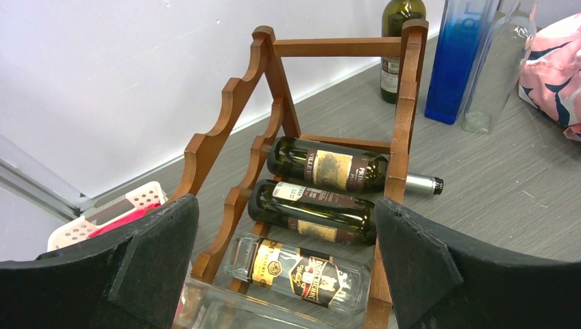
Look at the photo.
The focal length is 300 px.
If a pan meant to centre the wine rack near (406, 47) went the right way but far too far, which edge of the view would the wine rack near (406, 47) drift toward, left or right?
Left.
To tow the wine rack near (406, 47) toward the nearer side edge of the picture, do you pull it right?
Yes.
